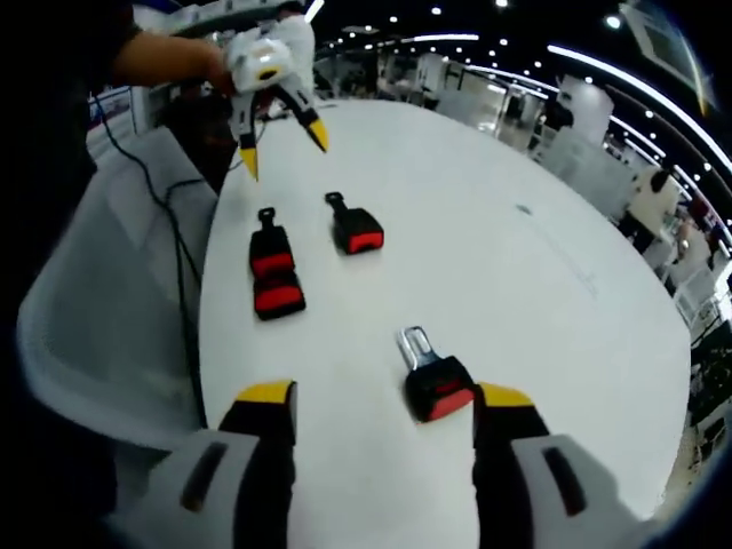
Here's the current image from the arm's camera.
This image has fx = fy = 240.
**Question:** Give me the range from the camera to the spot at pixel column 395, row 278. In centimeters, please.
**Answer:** ~28.1 cm

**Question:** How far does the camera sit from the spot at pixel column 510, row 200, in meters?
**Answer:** ~0.483 m

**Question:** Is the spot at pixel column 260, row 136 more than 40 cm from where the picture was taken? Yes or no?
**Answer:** yes

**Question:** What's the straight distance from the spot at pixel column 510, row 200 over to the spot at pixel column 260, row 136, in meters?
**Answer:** ~0.807 m

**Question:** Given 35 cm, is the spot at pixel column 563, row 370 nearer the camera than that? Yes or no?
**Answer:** yes

